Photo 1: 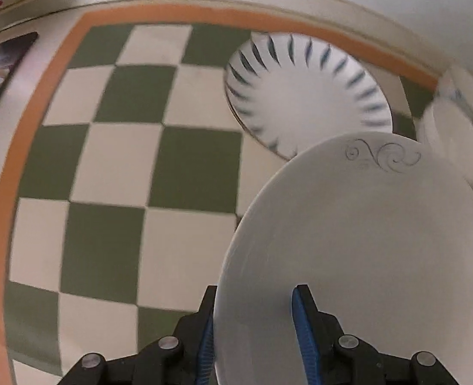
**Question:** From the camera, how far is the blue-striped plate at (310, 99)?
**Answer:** Roughly 27.1 cm.

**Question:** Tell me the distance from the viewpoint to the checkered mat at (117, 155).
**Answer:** Roughly 22.5 cm.

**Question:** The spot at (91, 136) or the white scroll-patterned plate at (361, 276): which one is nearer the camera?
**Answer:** The white scroll-patterned plate at (361, 276).

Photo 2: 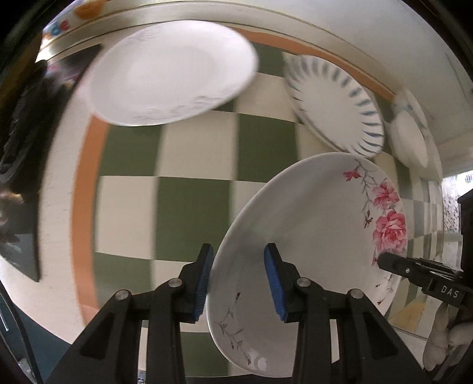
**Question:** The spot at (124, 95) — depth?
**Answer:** Roughly 18.1 cm.

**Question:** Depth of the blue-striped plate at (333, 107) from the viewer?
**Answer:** Roughly 24.7 cm.

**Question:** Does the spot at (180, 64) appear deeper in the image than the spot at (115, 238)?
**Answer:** Yes.

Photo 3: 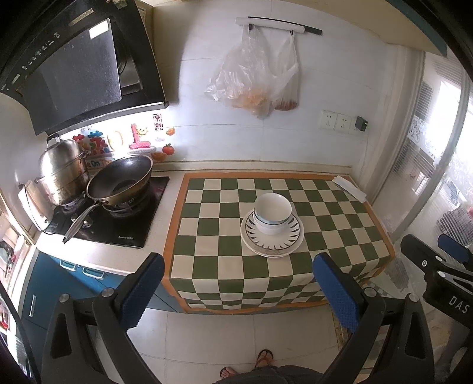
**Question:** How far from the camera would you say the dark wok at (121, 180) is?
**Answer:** Roughly 68.9 cm.

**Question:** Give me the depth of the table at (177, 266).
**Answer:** Roughly 50.5 cm.

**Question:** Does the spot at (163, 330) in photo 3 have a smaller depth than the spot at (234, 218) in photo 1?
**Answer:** No.

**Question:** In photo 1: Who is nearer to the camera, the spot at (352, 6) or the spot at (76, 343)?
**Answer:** The spot at (76, 343).

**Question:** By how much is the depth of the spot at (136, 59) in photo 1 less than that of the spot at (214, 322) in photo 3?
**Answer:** 72.8 cm.

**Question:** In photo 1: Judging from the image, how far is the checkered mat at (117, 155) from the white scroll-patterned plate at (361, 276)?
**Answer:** Roughly 21.9 cm.

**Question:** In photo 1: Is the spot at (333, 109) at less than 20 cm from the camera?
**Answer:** No.

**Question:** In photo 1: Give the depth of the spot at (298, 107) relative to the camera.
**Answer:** Roughly 26.5 cm.

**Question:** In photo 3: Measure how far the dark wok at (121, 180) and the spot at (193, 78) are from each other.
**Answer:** Roughly 53.4 cm.

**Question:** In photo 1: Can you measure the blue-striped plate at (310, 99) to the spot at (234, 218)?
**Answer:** Roughly 15.9 cm.

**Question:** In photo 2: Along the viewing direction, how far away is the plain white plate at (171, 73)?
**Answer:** Roughly 20.0 cm.

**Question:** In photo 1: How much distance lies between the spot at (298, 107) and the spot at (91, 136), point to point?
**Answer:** Roughly 21.4 cm.

